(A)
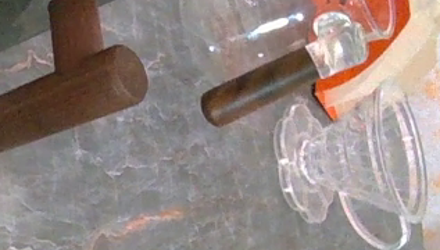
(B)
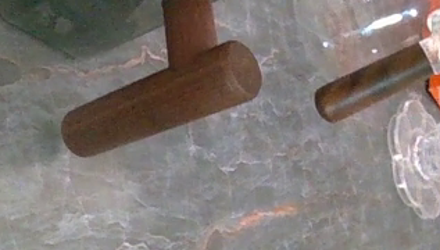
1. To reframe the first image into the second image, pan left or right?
left
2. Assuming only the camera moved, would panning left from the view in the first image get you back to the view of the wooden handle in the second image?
yes
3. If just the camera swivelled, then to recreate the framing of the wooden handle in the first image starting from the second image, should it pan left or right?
right
